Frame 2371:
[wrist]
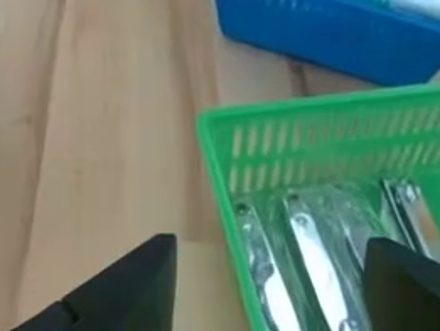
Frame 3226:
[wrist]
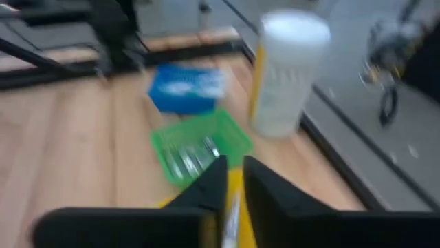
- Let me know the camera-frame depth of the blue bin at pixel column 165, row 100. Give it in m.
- 0.475 metres.
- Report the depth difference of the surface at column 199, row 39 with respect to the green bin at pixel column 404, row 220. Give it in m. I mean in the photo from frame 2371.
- 0.076 metres.
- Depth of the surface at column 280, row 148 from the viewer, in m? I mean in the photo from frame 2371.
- 0.246 metres.
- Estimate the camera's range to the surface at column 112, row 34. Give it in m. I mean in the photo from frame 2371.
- 0.331 metres.
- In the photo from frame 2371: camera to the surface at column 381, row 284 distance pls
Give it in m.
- 0.095 metres.
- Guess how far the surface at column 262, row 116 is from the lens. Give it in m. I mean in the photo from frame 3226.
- 0.430 metres.
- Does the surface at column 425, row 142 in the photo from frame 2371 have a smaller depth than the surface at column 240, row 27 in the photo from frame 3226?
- Yes.
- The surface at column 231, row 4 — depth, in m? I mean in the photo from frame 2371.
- 0.310 metres.
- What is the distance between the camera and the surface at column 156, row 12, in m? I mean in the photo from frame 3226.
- 3.076 metres.
